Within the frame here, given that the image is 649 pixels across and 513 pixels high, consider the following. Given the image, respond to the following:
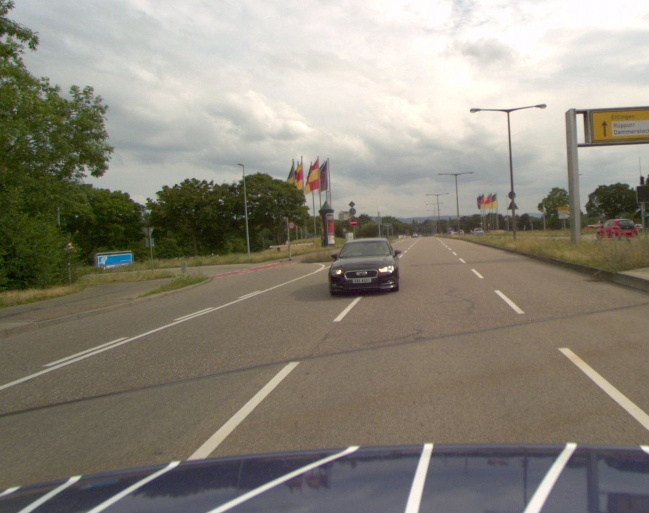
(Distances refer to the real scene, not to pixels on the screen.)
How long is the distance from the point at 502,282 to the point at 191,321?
9.01 meters

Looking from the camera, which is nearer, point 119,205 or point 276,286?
point 276,286

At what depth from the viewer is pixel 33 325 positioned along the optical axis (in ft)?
37.4

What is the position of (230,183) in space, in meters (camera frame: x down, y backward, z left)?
(-11.59, -71.17, 13.48)

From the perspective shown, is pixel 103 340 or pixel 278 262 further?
pixel 278 262

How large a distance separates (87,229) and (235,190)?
2043 cm

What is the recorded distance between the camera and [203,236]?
74.5 meters

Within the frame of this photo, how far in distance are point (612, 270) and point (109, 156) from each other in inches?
942

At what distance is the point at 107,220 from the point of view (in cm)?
6286

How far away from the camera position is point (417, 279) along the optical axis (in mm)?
14055

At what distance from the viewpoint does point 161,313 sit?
491 inches

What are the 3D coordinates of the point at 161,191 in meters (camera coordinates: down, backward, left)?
(-9.57, -67.84, 21.93)

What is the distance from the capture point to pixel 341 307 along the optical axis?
9943mm

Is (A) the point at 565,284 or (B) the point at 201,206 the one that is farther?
(B) the point at 201,206

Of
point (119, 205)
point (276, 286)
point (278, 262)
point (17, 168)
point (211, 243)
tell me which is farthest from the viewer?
point (211, 243)

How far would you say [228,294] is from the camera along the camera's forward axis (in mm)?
15584

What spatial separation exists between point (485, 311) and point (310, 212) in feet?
218

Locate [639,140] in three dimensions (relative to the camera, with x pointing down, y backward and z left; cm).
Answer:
(-565, -1735, -1537)

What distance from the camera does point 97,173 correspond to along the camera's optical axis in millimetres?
24683

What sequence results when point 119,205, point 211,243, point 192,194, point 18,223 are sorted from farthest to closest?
point 211,243 > point 192,194 > point 119,205 > point 18,223

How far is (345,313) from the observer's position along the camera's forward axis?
30.5 feet

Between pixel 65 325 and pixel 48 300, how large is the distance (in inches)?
262

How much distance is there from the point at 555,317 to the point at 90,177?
24109mm
